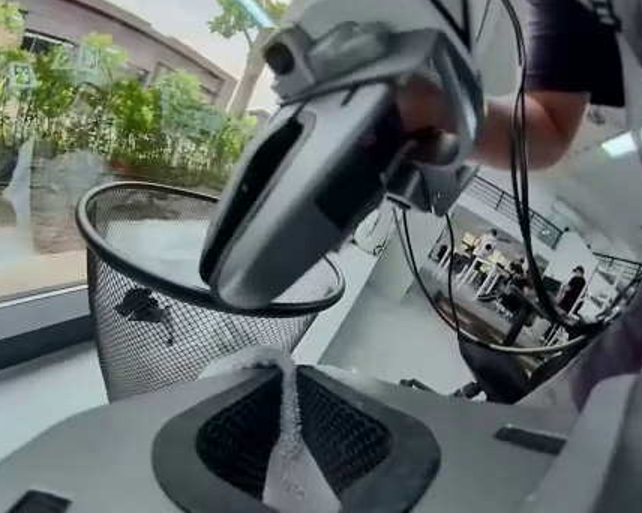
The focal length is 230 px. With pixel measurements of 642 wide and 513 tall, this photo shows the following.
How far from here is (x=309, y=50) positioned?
86mm

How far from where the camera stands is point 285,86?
104mm

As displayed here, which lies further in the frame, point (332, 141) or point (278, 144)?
point (278, 144)

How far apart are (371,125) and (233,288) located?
0.075 m

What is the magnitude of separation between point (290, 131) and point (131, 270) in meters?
0.111

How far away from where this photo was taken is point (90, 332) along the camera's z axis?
0.726 ft

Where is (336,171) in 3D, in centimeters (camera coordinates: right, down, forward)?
(0.6, -2.8, 7.2)

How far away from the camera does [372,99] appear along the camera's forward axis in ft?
0.221

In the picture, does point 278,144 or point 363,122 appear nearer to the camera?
point 363,122

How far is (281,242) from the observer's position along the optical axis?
0.250ft

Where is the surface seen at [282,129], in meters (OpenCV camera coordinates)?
(-0.018, -0.066, 0.108)

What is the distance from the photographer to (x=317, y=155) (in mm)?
74

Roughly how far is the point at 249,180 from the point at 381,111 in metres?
0.072

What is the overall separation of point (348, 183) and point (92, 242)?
138 millimetres

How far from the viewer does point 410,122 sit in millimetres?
78

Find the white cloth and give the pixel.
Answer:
(294, 477)

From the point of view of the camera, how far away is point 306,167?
0.074 m
